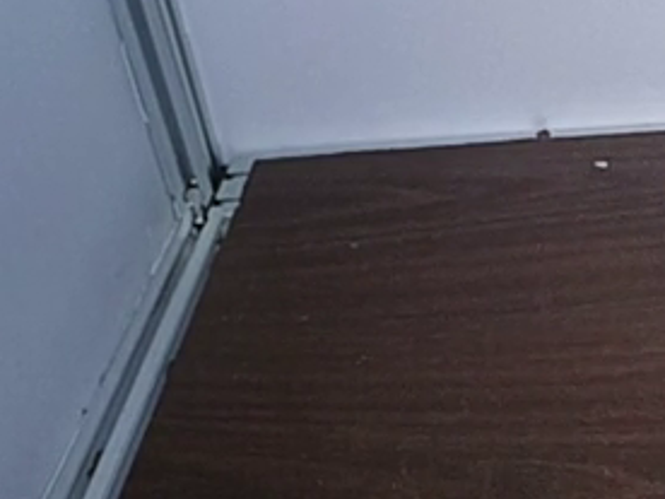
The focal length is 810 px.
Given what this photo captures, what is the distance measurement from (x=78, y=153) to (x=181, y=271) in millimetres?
87

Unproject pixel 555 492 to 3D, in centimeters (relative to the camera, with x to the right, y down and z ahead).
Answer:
(7.8, 8.4, 26.8)

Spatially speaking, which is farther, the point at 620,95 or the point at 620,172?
the point at 620,95

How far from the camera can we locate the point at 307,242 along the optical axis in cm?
41.6

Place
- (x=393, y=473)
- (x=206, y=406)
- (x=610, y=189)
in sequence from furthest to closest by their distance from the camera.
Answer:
(x=610, y=189) → (x=206, y=406) → (x=393, y=473)

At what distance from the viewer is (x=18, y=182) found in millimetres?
343

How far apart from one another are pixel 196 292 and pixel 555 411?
0.620 ft

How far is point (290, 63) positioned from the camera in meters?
0.50

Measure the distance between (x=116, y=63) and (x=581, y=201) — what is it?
273 millimetres

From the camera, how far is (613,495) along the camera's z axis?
0.26 meters

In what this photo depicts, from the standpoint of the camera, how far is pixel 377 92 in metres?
0.50

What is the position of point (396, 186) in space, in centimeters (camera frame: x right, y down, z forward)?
(3.5, -3.4, 44.7)

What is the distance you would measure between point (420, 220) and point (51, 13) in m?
0.22

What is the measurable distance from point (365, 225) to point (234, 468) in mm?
162

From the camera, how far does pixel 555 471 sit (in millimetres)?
276

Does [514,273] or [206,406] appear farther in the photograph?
[514,273]

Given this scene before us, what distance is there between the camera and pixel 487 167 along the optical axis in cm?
44.5

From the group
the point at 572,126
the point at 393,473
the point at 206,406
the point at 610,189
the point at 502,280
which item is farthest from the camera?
the point at 572,126

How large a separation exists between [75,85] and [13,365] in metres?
0.16

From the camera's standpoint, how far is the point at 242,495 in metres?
0.29

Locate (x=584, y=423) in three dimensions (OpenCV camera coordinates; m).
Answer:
(0.095, 0.065, 0.290)

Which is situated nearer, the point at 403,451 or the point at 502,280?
the point at 403,451

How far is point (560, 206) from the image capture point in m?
0.41
